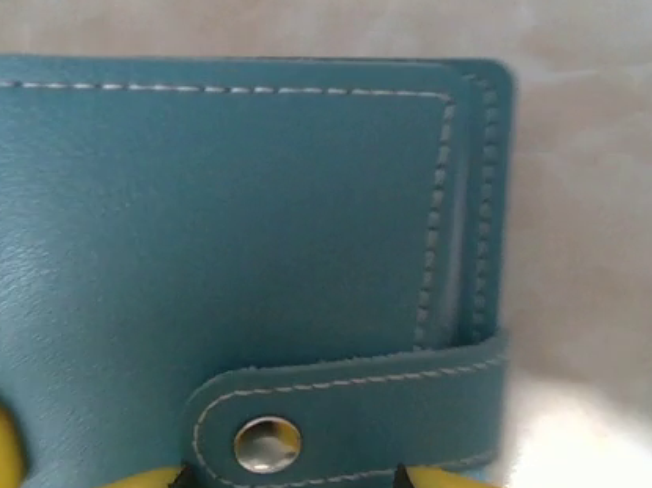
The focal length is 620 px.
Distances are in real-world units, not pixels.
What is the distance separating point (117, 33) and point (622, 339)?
0.437 feet

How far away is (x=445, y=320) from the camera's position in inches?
3.73

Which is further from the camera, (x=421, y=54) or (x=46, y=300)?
(x=421, y=54)

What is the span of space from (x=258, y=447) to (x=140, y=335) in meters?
0.024

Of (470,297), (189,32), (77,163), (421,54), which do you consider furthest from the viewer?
(189,32)

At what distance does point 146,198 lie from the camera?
79 millimetres

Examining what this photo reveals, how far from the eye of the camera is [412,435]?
9.3cm

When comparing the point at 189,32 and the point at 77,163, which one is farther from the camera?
the point at 189,32

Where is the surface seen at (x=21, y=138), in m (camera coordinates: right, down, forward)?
(-0.038, -0.013, 0.075)

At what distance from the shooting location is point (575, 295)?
0.367 ft

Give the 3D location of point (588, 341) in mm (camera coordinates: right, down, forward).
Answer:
(47, 17, 112)

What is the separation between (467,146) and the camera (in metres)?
0.088

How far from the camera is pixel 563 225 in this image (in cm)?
11.2

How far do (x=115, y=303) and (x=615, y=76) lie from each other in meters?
0.088

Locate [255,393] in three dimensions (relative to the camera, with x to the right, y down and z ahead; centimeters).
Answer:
(-1.0, 2.1, 8.6)

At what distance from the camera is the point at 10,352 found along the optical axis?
0.271 feet

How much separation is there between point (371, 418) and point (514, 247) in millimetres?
45

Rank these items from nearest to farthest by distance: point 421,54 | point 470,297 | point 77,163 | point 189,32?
point 77,163 → point 470,297 → point 421,54 → point 189,32

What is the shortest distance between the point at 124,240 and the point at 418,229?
41mm

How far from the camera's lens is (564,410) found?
0.377 feet

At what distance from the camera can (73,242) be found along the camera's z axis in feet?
0.260

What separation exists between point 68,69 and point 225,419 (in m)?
0.051

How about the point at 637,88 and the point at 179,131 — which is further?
the point at 637,88
